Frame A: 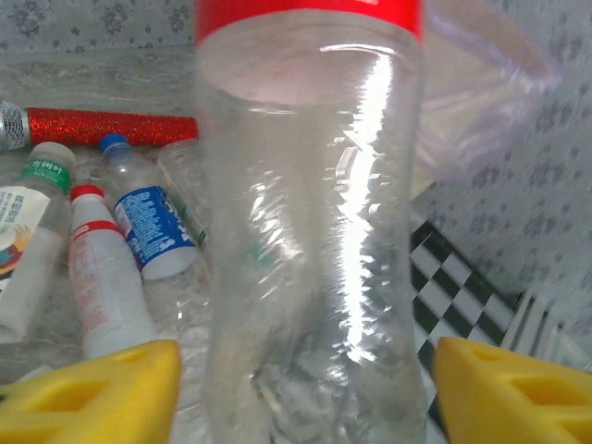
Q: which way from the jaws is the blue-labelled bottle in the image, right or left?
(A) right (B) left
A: (B) left
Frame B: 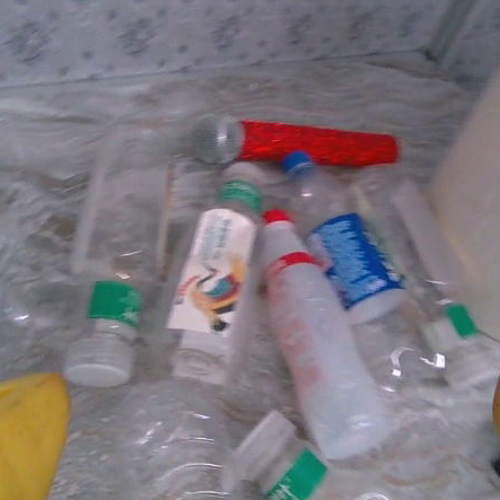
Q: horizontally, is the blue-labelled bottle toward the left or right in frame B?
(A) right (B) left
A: (A) right
